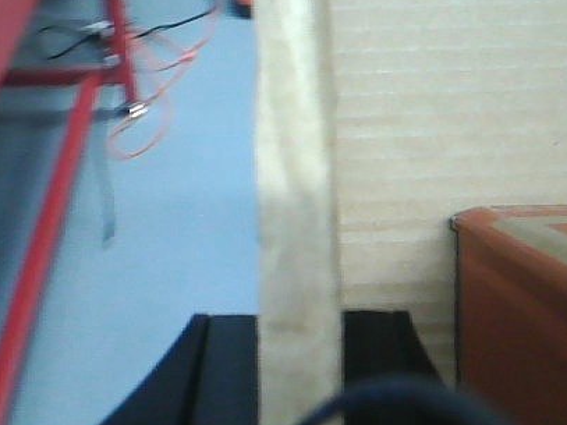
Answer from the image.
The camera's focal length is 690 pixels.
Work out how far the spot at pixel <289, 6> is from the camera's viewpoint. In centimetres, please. Somewhere near 8.5 cm.
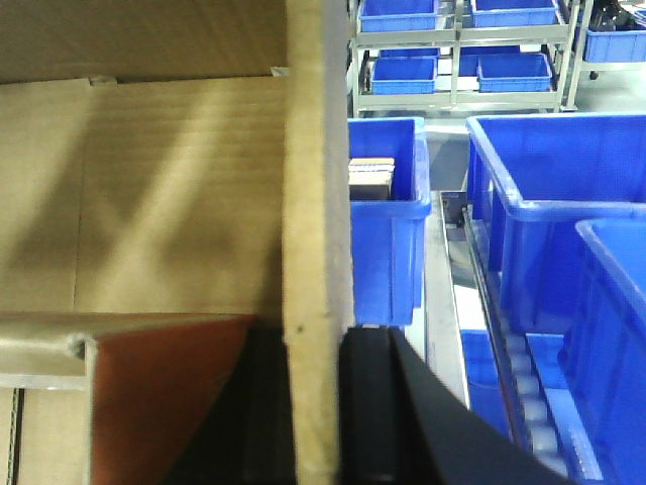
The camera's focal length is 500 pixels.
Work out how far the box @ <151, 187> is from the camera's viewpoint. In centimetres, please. Somewhere near 28.0 cm.
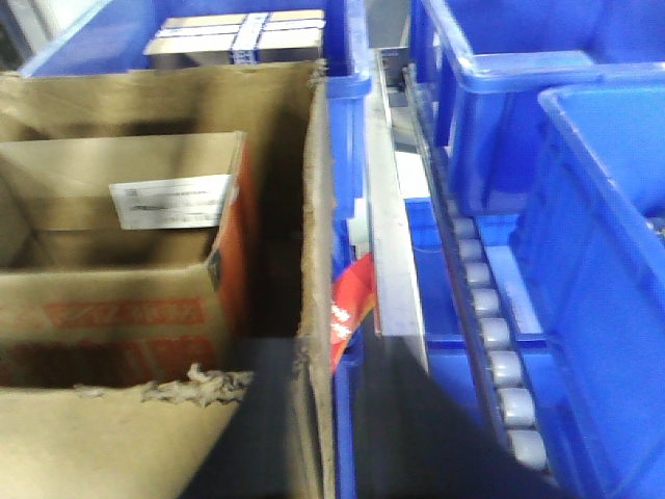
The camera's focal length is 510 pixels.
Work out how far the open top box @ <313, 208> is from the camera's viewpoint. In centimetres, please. Somewhere near 24.2 cm.
